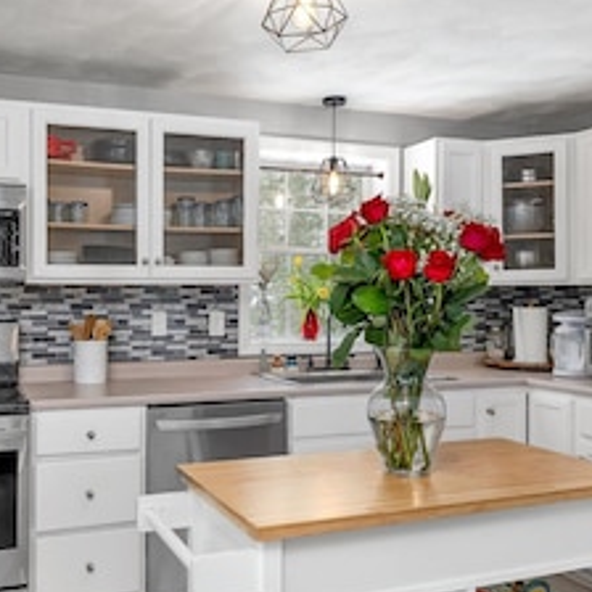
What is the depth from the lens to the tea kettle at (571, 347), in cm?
388.1
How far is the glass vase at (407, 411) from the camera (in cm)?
165.4
